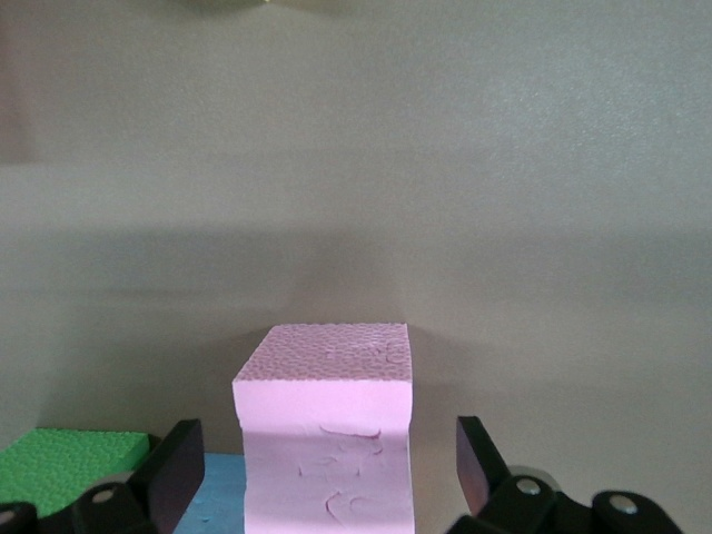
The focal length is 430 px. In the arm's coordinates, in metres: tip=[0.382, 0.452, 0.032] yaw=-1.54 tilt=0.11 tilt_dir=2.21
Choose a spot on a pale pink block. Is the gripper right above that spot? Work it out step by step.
Pale pink block: pixel (328, 435)
Where the gripper would land: (330, 425)
Gap right in the picture ≈ 0.004 m
Gap up in the picture ≈ 0.015 m (as if seen from straight overhead; perspective puts the point's pixel below the landing spot)
Picture right, in the arm's axes = (cos(yaw), sin(yaw)) = (cos(-1.54), sin(-1.54)) = (0.031, -1.000)
Picture up, in the arm's axes = (-sin(yaw), cos(yaw)) = (1.000, 0.031)
Move = gap right · picture right + gap up · picture up = 0.004 · (0.031, -1.000) + 0.015 · (1.000, 0.031) = (0.015, -0.004) m
Goal = tip + move = (0.382, 0.452) + (0.015, -0.004) = (0.397, 0.448) m
Length of the move = √(0.015² + (-0.004)²) = 0.016 m
Lined up (within 0.02 m)? 0.016 < 0.02, so yes
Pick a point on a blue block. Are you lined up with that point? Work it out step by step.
Blue block: pixel (213, 495)
Where the gripper would land: (330, 425)
Gap right in the picture ≈ -0.052 m
Gap up in the picture ≈ -0.039 m
Picture right, in the arm's axes = (cos(yaw), sin(yaw)) = (cos(-1.54), sin(-1.54)) = (0.031, -1.000)
Picture up, in the arm's axes = (-sin(yaw), cos(yaw)) = (1.000, 0.031)
Move = gap right · picture right + gap up · picture up = -0.052 · (0.031, -1.000) + (-0.039) · (1.000, 0.031) = (-0.041, 0.051) m
Goal = tip + move = (0.382, 0.452) + (-0.041, 0.051) = (0.341, 0.503) m
Length of the move = √((-0.041)² + 0.051²) = 0.065 m
Lined up (within 0.02 m)? 0.065 ≥ 0.02, so no
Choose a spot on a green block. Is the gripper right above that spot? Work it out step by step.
Green block: pixel (67, 462)
Where the gripper would land: (330, 425)
Gap right in the picture ≈ -0.119 m
Gap up in the picture ≈ -0.028 m
Picture right, in the arm's axes = (cos(yaw), sin(yaw)) = (cos(-1.54), sin(-1.54)) = (0.031, -1.000)
Picture up, in the arm's axes = (-sin(yaw), cos(yaw)) = (1.000, 0.031)
Move = gap right · picture right + gap up · picture up = -0.119 · (0.031, -1.000) + (-0.028) · (1.000, 0.031) = (-0.032, 0.118) m
Goal = tip + move = (0.382, 0.452) + (-0.032, 0.118) = (0.350, 0.570) m
Length of the move = √((-0.032)² + 0.118²) = 0.122 m
Lined up (within 0.02 m)? 0.122 ≥ 0.02, so no
